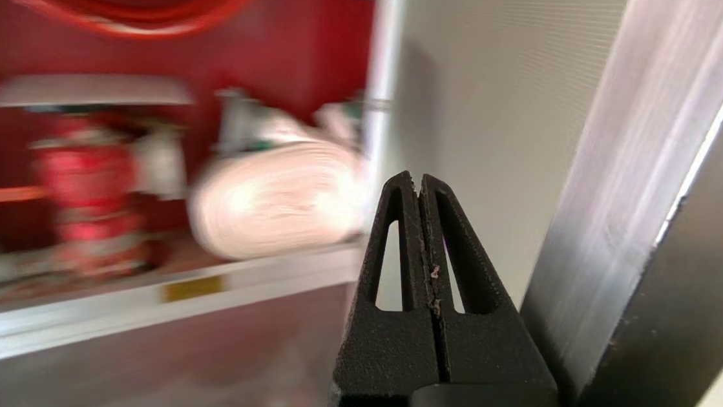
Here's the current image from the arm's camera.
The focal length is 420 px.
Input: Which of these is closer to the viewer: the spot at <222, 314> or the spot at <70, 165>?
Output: The spot at <70, 165>
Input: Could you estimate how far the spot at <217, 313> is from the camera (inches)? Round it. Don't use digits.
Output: Twenty-six inches
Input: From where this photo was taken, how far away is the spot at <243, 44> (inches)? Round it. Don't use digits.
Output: Twenty-six inches
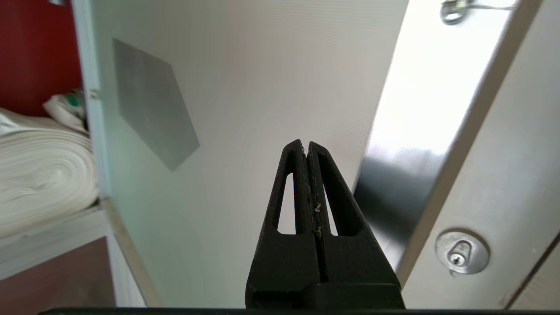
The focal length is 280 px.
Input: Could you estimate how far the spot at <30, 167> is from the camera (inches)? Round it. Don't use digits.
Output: Twenty-one inches
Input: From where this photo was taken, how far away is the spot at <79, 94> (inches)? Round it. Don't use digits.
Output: Twenty-four inches
